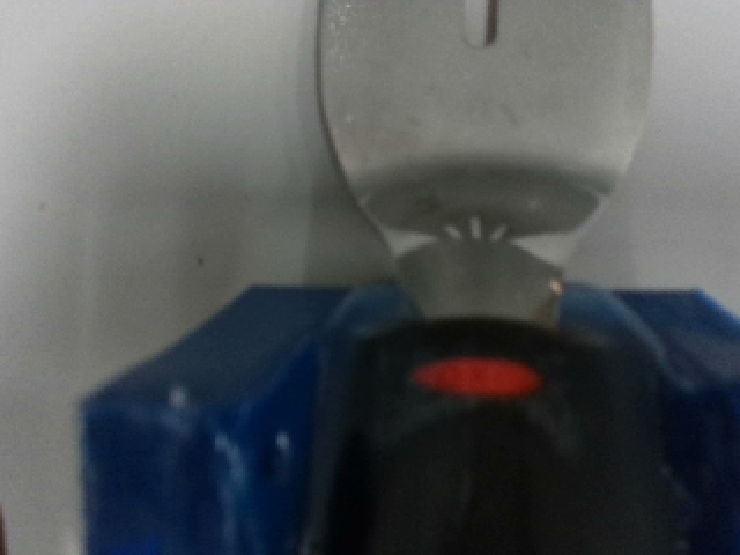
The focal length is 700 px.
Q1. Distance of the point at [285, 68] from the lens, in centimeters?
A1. About 9.8 centimeters from the camera.

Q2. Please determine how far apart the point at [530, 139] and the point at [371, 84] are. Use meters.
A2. Looks like 0.021 meters.

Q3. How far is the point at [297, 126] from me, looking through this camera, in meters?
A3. Roughly 0.097 meters.

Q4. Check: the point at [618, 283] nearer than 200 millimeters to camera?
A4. Yes.

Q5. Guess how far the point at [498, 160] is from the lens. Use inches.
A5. It's 3.4 inches away.

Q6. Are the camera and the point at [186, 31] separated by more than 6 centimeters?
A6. Yes.

